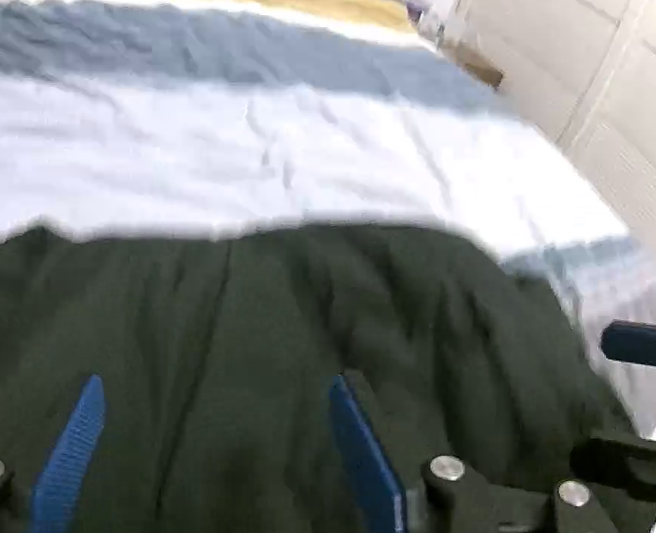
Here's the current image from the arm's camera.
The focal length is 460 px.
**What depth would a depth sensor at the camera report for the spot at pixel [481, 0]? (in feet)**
around 5.2ft

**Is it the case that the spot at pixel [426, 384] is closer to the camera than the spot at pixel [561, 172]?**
yes

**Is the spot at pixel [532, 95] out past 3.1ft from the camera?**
yes

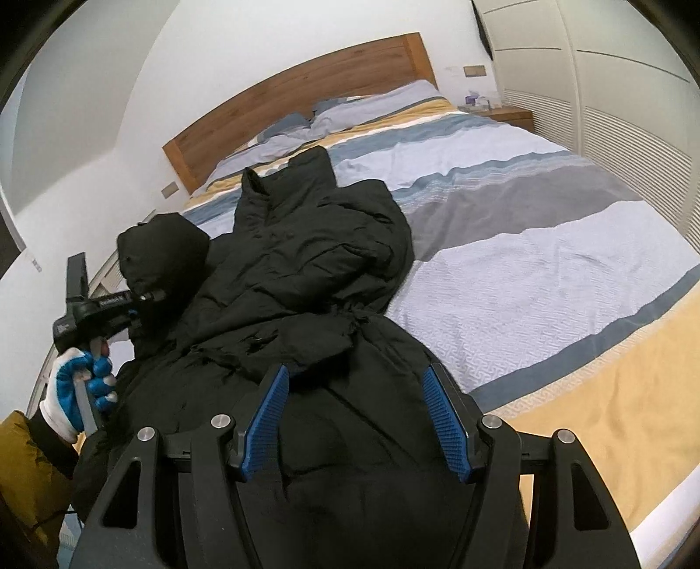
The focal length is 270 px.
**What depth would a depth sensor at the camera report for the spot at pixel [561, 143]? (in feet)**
around 3.1ft

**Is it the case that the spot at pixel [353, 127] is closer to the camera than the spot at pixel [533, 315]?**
no

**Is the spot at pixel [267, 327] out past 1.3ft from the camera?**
no

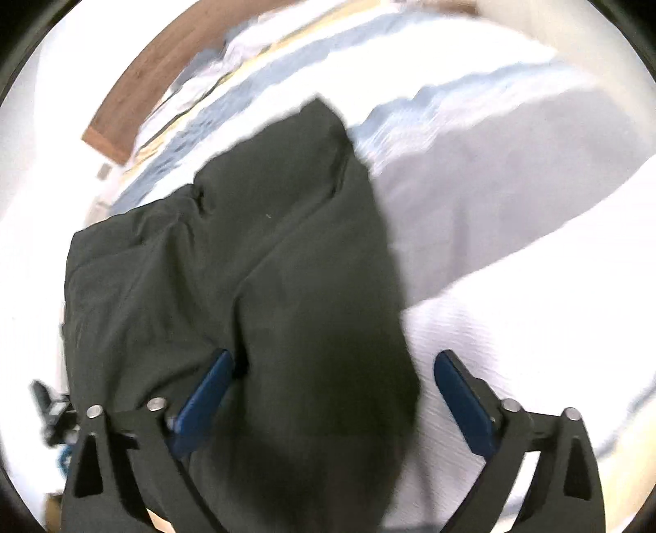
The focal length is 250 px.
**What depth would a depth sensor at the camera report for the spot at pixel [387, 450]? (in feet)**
around 0.4ft

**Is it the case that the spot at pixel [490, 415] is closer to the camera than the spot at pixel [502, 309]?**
yes

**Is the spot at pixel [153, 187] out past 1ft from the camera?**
yes

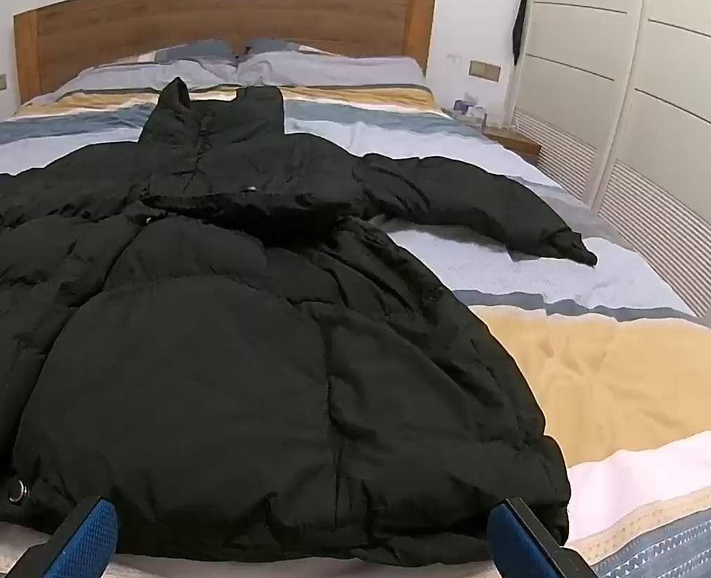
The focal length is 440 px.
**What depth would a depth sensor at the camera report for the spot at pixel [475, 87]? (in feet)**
around 6.5ft

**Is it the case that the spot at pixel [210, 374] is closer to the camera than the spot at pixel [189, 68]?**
yes

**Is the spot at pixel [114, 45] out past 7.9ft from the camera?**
no

